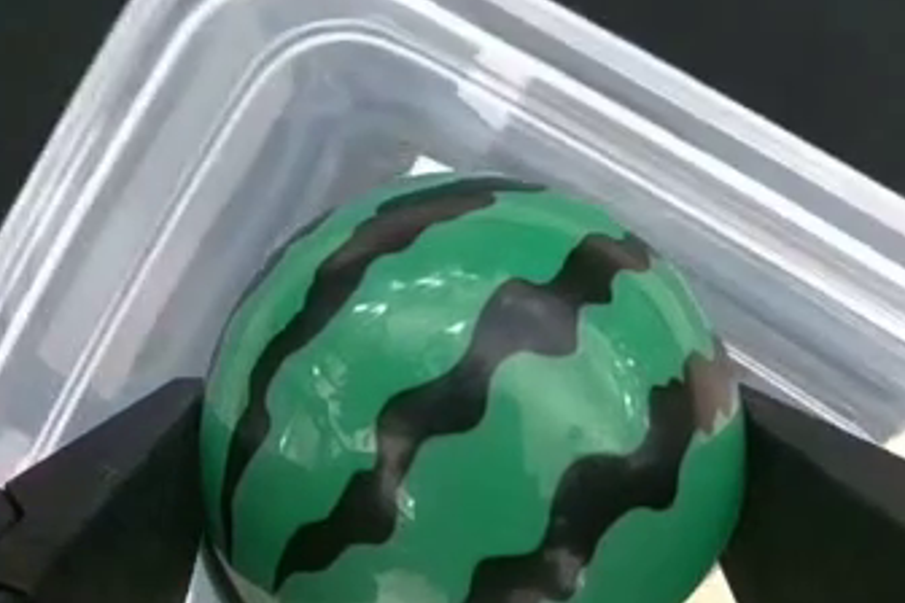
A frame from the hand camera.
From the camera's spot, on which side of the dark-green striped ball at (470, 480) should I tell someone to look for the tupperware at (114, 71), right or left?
left
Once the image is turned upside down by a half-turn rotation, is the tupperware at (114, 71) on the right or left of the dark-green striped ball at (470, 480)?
right
